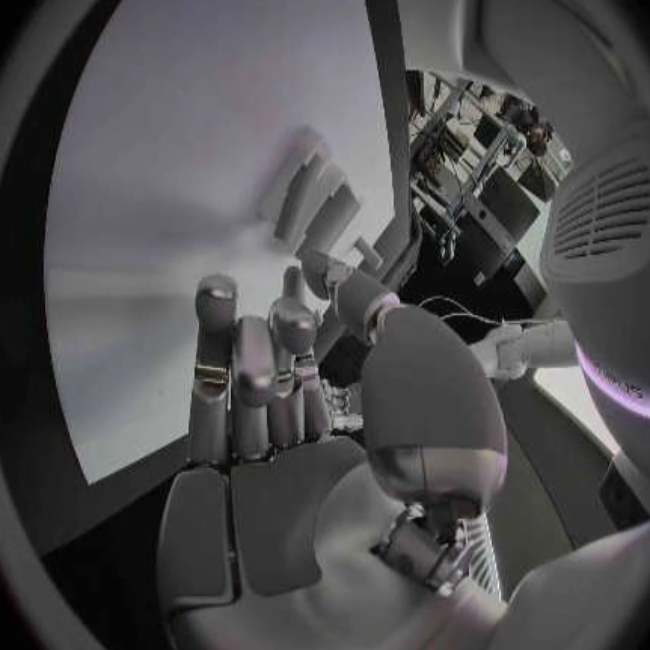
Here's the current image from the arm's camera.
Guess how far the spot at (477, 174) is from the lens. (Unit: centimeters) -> 82.0
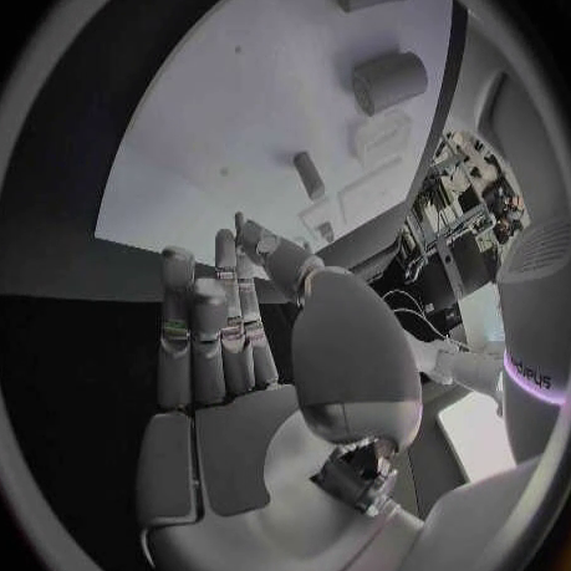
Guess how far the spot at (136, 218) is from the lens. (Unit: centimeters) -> 12.2
